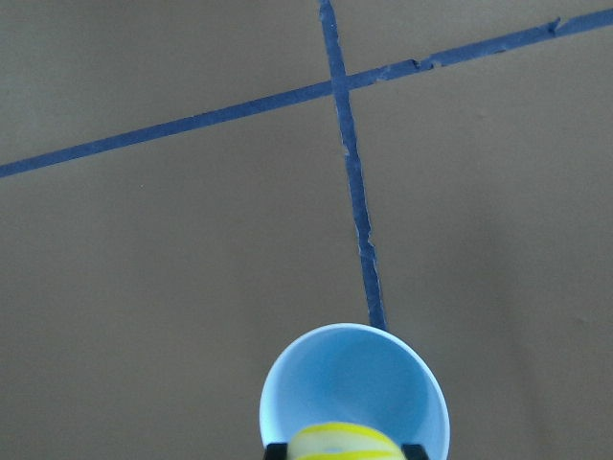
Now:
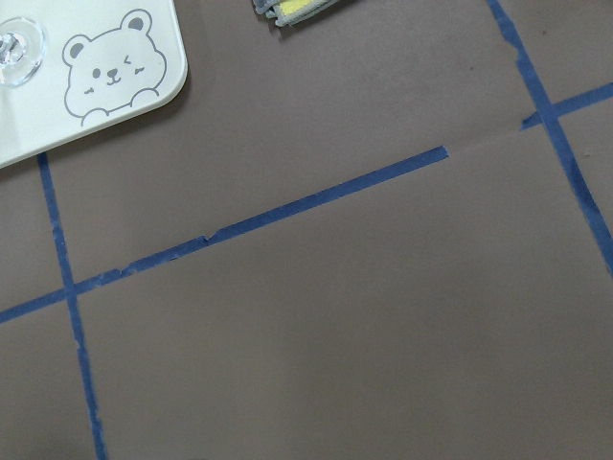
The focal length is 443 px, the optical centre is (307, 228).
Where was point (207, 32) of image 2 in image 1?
out of view
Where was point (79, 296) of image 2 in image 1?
[352, 91]
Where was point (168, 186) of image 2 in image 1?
out of view
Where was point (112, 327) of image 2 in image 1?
[400, 132]
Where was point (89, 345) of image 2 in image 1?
[364, 152]
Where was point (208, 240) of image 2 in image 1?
[555, 29]
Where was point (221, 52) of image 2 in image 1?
out of view
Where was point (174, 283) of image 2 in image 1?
[499, 82]
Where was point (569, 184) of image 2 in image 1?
out of view
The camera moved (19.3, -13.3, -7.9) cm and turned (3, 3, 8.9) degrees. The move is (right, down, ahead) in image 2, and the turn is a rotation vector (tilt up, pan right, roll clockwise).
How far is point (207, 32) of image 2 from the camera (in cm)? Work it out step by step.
Match in image 1: out of view, so can't triangulate
Estimated depth: about 38.0 cm
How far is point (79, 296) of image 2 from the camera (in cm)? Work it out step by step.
Match in image 1: (352, 91)
Lens distortion: small
Corrected for the turn = (352, 91) rotated by (-3, -3, -8.9) degrees = (309, 113)
Shift in x = 309 - 79 = 230 px
Pixels from centre = 309 - 307 = 2 px
Depth = (focal length * move right - pixels from centre * move ahead) / shift = (443 * 19.3 - 2 * (-7.9)) / 230 = (8549.9 - (-15.8)) / 230 = 8565.7 / 230 = 37.2 cm
